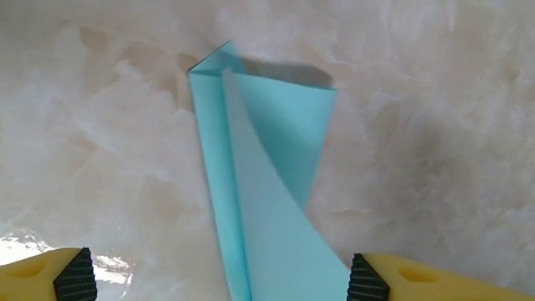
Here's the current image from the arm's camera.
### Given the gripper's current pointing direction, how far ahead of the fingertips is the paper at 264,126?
104 millimetres

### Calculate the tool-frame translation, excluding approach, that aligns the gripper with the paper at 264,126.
right: 18 millimetres; down: 22 millimetres

